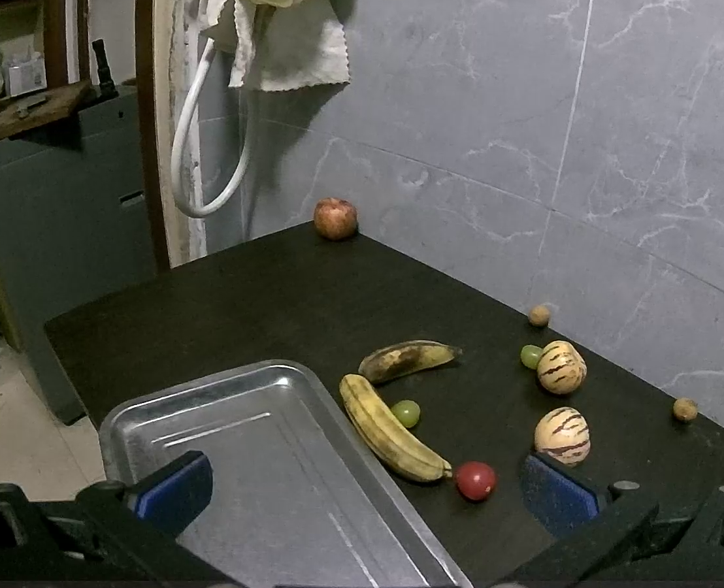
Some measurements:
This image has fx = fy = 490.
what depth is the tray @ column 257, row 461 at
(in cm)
37.1 cm from the camera.
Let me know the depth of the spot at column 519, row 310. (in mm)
I'd estimate 601 mm.
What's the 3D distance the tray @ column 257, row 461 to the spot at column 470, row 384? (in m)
It comes to 0.226 m.
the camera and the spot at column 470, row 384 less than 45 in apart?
yes
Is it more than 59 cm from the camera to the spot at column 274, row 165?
yes
